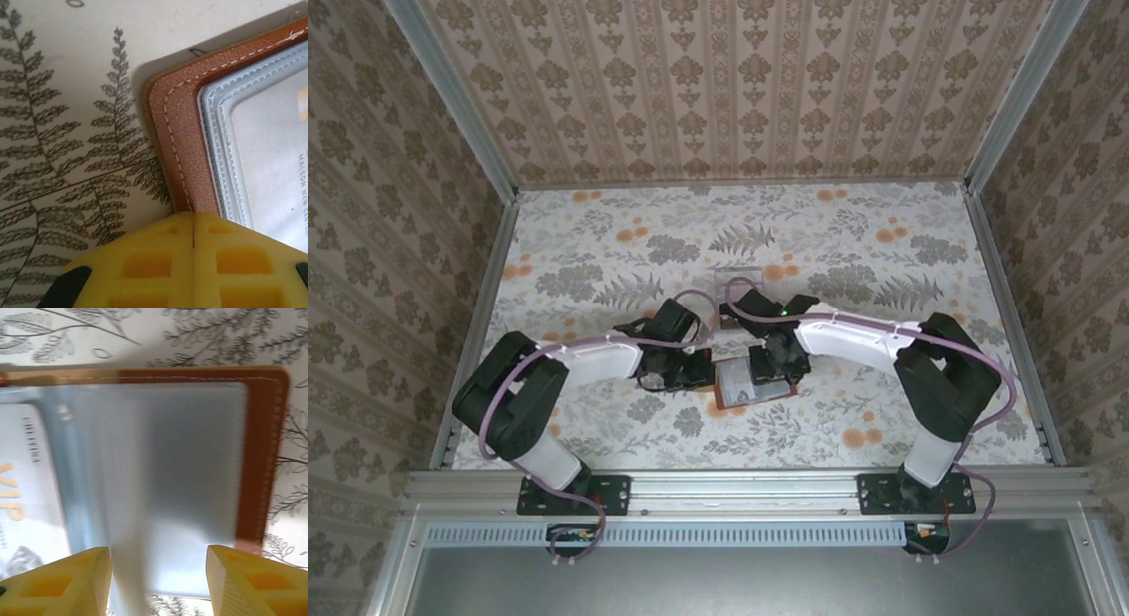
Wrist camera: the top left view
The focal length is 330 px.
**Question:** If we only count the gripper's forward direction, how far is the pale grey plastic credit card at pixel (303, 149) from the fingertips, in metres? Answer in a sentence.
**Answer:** The axial distance from the jaws to the pale grey plastic credit card at pixel (303, 149) is 0.016 metres.

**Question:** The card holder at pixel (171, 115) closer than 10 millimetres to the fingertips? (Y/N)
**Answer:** N

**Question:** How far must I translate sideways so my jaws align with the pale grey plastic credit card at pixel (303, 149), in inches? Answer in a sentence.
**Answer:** I need to move sideways to line up with the pale grey plastic credit card at pixel (303, 149), and the move is 1.3 inches right.

